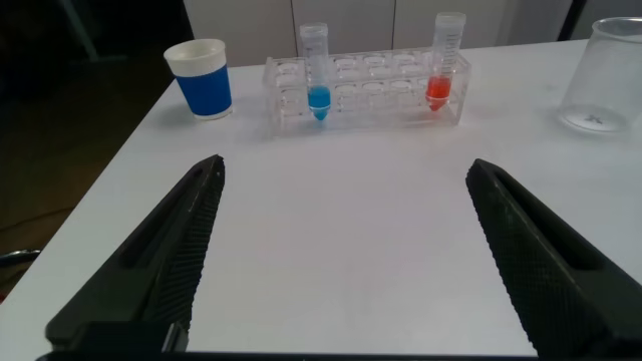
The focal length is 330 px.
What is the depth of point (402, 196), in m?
0.32
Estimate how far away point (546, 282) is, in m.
0.08
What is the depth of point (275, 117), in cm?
40.7
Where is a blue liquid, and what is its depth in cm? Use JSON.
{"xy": [319, 100], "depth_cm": 39.5}
